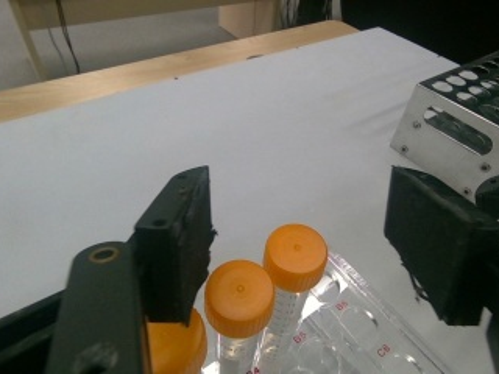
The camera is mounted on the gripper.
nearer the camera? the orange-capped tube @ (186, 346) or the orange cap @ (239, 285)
The orange-capped tube is closest.

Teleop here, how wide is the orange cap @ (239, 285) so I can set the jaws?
My estimate is 19 mm.

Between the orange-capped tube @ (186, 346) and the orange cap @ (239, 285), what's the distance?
26 mm or so.

